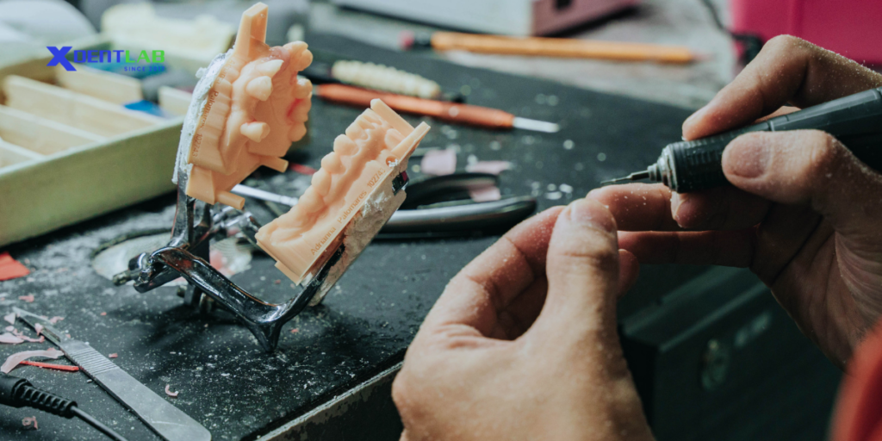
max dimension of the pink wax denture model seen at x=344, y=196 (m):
0.070
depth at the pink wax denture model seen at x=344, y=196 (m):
0.300
